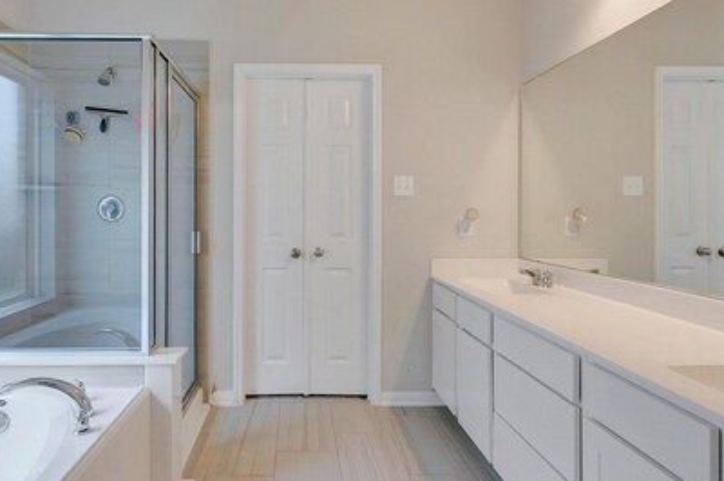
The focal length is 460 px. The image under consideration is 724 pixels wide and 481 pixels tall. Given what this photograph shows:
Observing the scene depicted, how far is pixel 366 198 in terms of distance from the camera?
2765mm

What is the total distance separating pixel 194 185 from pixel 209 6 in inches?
40.4

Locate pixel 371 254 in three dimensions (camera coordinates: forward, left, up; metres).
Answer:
(2.72, -0.04, -0.07)

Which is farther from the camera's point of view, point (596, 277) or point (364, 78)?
point (364, 78)

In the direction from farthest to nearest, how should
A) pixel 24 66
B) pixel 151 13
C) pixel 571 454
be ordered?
pixel 151 13, pixel 24 66, pixel 571 454

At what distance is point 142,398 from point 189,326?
0.89m

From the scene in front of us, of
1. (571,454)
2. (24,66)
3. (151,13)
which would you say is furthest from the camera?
(151,13)

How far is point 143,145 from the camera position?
175 centimetres

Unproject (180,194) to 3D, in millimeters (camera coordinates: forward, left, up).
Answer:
(2303, 963, 244)

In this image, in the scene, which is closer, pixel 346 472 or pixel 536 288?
pixel 346 472

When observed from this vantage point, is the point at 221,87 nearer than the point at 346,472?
No

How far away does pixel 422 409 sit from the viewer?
2.76 meters

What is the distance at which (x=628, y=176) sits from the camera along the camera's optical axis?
198 centimetres

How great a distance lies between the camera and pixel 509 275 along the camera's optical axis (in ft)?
9.17

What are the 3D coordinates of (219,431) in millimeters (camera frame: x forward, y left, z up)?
(2361, 746, -975)

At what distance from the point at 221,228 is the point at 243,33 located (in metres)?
1.13

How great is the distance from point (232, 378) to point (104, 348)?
3.25ft

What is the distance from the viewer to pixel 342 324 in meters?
2.81

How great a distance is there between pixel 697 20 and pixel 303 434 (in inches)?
91.8

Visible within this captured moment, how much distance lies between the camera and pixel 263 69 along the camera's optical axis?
2.53 m

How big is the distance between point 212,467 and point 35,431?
33.0 inches

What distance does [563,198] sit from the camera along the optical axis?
7.91ft

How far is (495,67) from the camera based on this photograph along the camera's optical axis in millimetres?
2746
